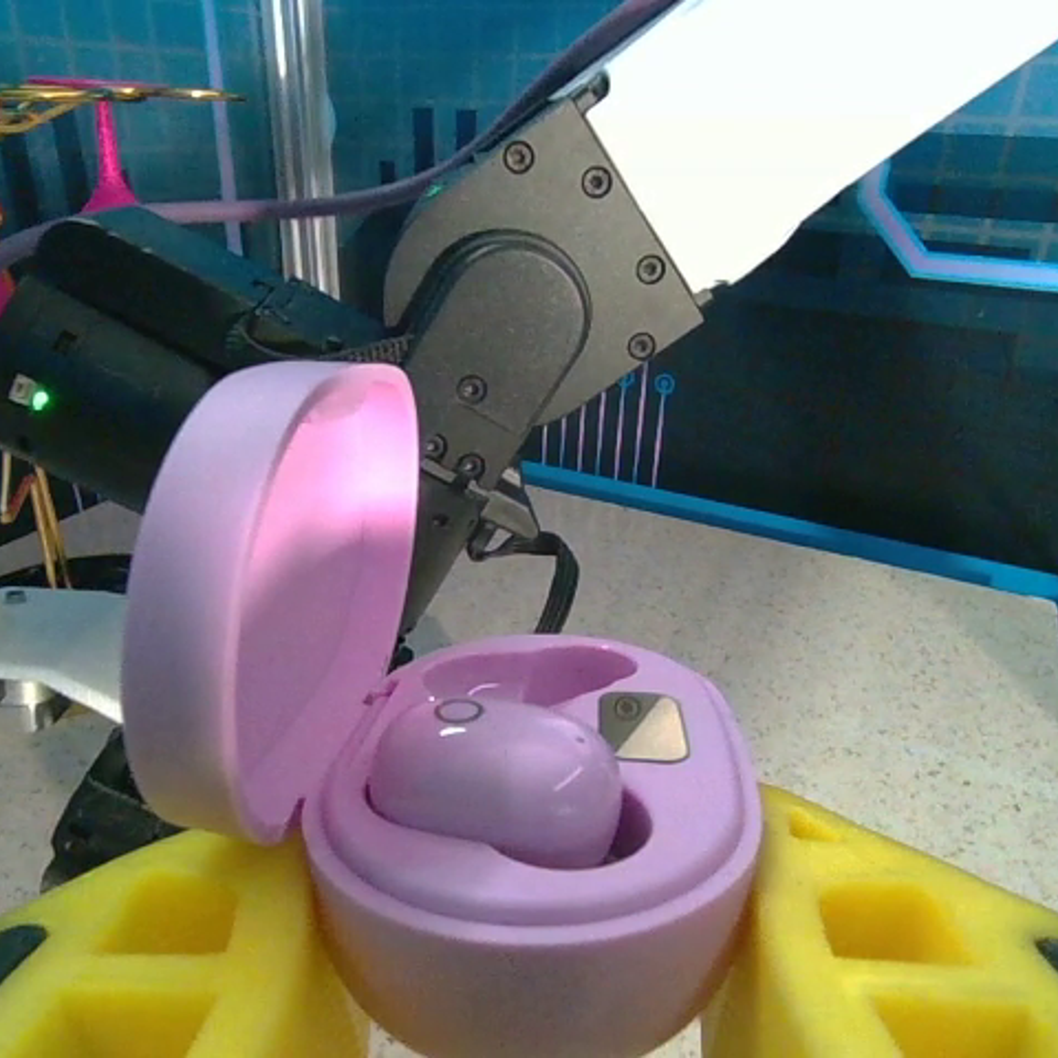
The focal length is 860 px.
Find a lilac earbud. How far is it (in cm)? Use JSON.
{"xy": [510, 776], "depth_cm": 6.3}
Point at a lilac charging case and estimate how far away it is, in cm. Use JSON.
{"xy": [270, 574], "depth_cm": 7.1}
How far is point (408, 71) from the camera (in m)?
0.73
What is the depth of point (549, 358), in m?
0.19
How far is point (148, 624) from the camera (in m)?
0.06
